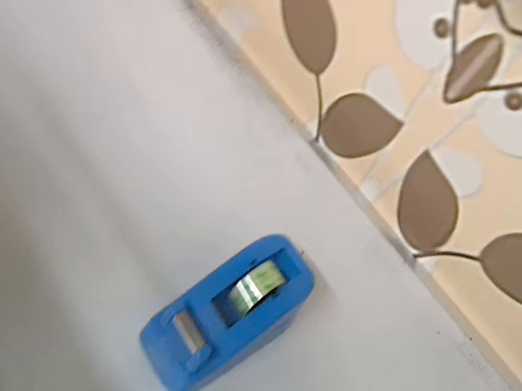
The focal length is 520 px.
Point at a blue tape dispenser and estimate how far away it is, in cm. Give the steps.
Position in the image: (243, 303)
Edge pixels: (154, 368), (303, 261)
Apparent size = √((303 − 154)² + (368 − 261)²) = 183 px
Real size ≈ 12.2 cm
Distance = focal length × real size / apparent size = 520 × 12.2 / 183 = 34.7 cm
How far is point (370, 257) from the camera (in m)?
0.508
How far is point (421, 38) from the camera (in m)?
0.490
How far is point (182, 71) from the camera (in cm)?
55.5
